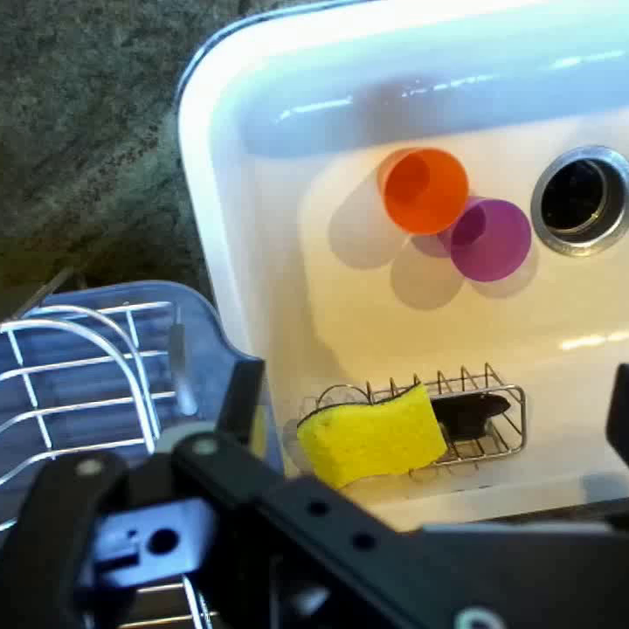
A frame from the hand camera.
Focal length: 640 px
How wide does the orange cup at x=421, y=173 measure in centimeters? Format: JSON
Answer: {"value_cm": 7.8}
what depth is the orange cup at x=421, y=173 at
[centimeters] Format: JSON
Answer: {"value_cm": 59.0}
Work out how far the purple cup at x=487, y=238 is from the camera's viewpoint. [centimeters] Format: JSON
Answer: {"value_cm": 61.4}
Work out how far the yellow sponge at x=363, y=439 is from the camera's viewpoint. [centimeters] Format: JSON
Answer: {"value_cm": 54.7}
